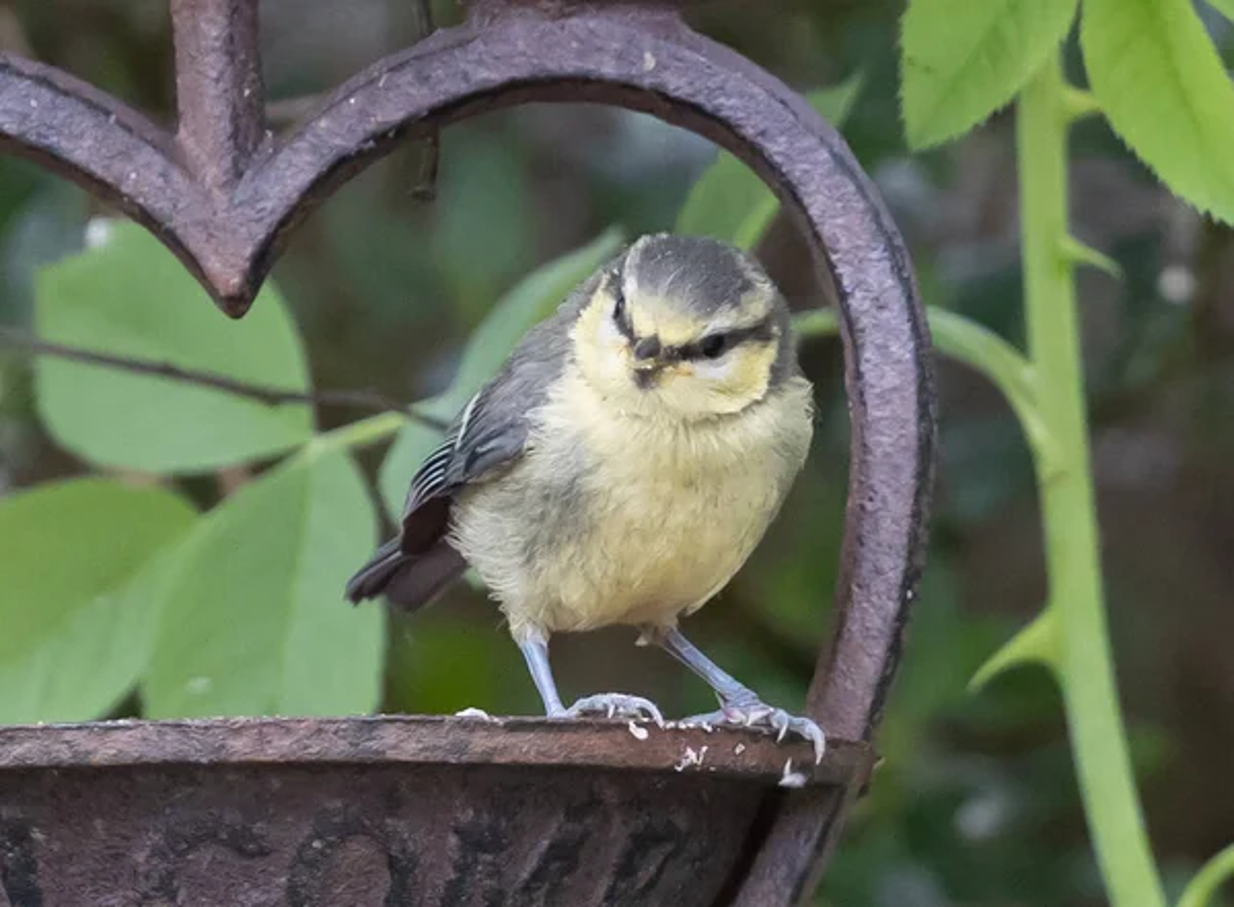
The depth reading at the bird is 422 mm.
